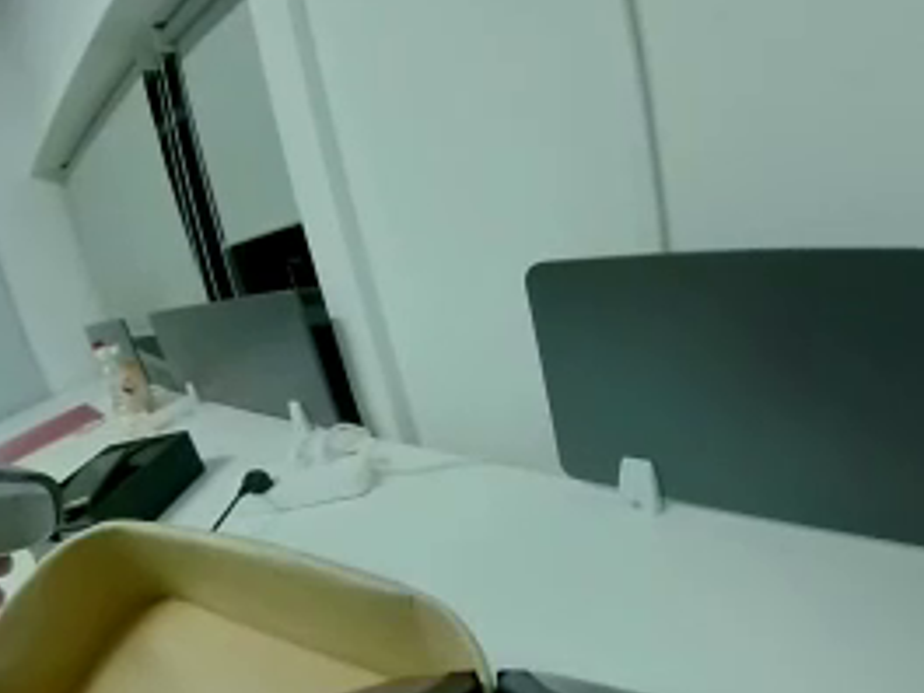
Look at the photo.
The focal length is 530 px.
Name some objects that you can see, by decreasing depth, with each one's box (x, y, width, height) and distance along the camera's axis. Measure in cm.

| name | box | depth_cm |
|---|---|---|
| small bottle | [94, 343, 56, 77] | 111.1 |
| dark gray desk divider | [150, 290, 190, 134] | 93.6 |
| black box | [60, 430, 143, 106] | 70.4 |
| white power strip | [262, 455, 112, 56] | 68.3 |

